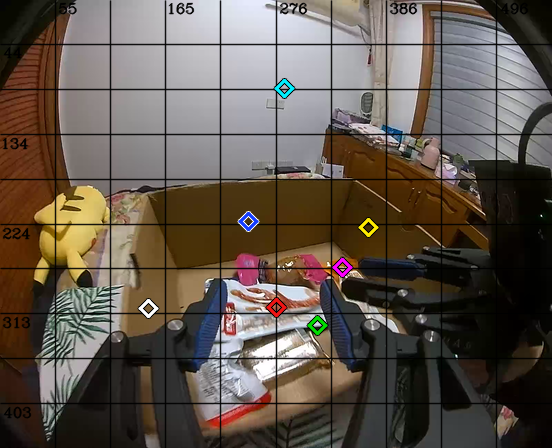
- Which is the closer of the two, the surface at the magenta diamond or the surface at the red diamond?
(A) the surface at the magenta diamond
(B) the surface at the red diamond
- B
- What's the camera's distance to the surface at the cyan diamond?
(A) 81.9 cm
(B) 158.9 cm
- B
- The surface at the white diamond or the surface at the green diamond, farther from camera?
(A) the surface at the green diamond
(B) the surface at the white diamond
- A
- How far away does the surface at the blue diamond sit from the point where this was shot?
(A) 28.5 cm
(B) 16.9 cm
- A
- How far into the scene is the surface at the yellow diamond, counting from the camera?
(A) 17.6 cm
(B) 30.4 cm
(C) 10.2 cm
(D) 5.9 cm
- B
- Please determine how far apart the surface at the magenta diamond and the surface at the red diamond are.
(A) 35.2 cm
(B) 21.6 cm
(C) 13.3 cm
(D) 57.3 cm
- C
